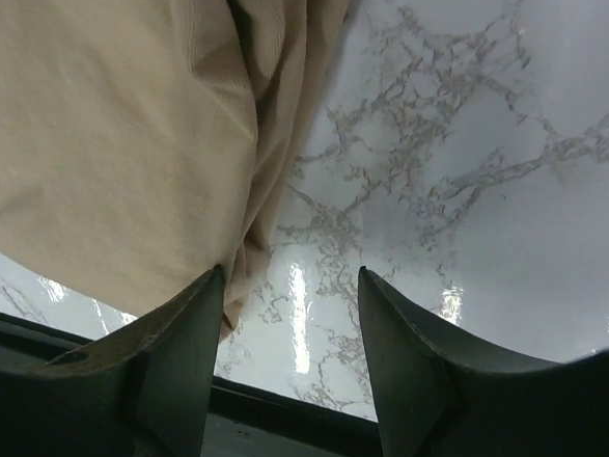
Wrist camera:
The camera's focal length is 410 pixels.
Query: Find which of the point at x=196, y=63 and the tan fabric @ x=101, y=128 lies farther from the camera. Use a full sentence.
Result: Between the point at x=196, y=63 and the tan fabric @ x=101, y=128, the more distant from the lens is the tan fabric @ x=101, y=128.
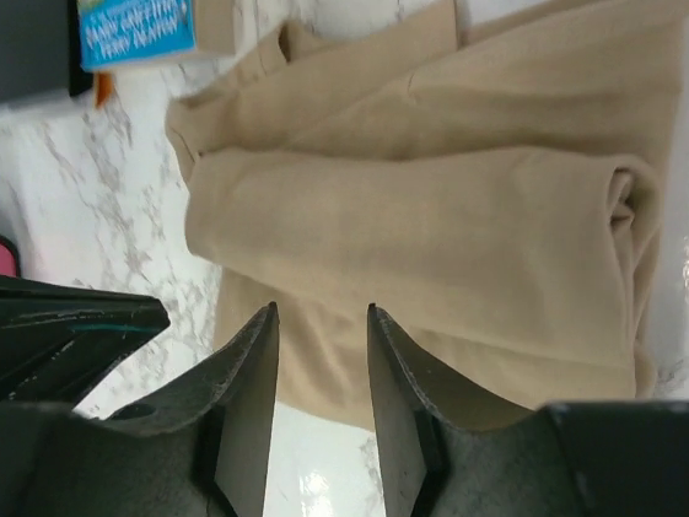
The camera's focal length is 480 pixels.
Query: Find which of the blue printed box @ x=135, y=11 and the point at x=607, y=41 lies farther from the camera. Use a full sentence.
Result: Between the blue printed box @ x=135, y=11 and the point at x=607, y=41, the more distant from the lens is the blue printed box @ x=135, y=11.
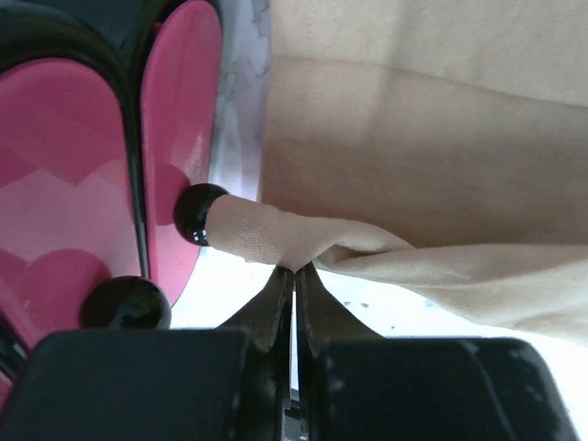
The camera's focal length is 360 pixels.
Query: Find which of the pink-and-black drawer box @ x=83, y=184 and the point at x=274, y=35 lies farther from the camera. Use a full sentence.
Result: Between the pink-and-black drawer box @ x=83, y=184 and the point at x=274, y=35, the more distant from the lens is the point at x=274, y=35.
